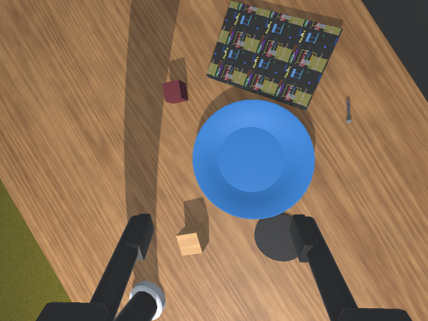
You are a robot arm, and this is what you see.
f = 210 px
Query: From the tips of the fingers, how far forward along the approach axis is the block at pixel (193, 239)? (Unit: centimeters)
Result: 17.4 cm along the approach axis.
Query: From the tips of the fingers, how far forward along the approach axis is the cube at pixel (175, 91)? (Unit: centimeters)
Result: 30.7 cm along the approach axis.
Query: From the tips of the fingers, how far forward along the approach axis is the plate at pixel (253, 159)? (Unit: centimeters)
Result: 25.1 cm along the approach axis.
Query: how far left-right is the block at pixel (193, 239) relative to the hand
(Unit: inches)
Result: Should be 2.0 in left.
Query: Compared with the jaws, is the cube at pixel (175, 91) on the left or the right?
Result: Looks like left.
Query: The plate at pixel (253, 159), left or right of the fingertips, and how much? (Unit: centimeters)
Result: That's 6.5 cm right.
